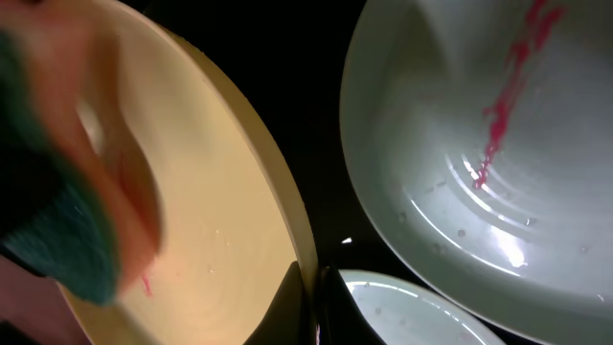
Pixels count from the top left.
What's the z-distance of the spot at pixel <457, 30> from the camera?
~128 mm.
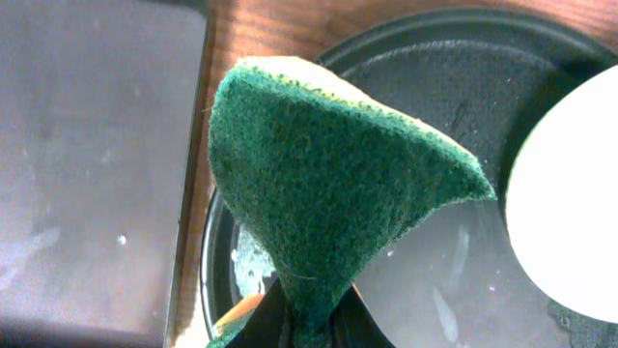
What's the z-distance of the spot at pixel <453, 130> from the camera?
~226 mm.
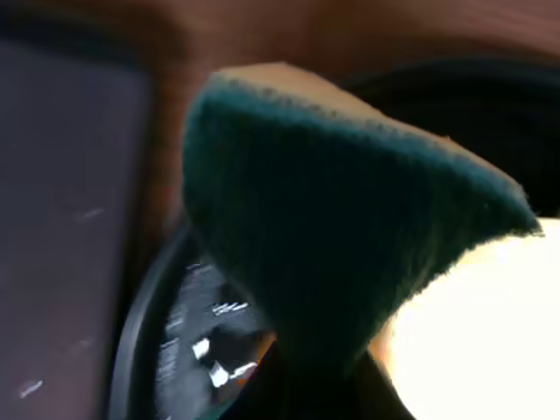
What's the z-distance of the spot at pixel <278, 37> from the camera?
~193 mm.
